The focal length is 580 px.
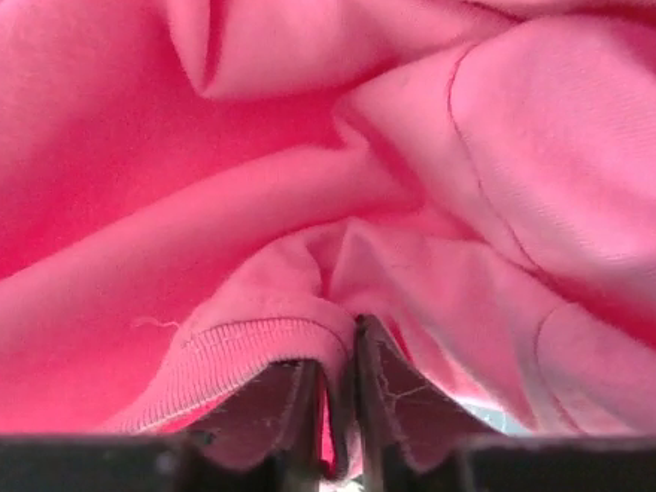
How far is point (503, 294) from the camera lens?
117 mm

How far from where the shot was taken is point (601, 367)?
100 millimetres

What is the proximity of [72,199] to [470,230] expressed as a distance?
0.311ft

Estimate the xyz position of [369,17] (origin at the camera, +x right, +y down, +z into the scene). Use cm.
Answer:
(0.8, -4.7, 12.0)

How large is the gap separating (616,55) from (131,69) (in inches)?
3.85

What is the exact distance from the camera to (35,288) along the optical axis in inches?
5.35

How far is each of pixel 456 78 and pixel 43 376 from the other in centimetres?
11.9

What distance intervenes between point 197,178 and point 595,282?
0.317 feet

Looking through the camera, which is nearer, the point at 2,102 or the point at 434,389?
the point at 434,389

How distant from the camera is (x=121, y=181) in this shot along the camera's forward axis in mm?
145

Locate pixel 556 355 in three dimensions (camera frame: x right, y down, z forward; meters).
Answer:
(0.042, 0.020, 0.106)

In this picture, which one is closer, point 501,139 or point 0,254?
point 501,139

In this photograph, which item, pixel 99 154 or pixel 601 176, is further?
pixel 99 154

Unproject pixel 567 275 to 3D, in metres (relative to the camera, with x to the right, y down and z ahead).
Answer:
(0.043, 0.005, 0.104)

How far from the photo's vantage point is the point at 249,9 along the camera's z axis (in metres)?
0.128

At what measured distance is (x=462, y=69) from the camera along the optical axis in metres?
0.108

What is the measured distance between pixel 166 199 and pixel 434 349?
73mm

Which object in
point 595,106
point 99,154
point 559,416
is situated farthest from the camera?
point 99,154

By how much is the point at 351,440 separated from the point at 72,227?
0.285ft

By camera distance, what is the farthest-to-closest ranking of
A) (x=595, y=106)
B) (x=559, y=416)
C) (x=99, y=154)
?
(x=99, y=154) > (x=559, y=416) > (x=595, y=106)

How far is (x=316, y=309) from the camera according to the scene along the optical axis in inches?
4.90

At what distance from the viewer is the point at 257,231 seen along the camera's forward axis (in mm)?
141

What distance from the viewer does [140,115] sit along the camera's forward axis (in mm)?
138
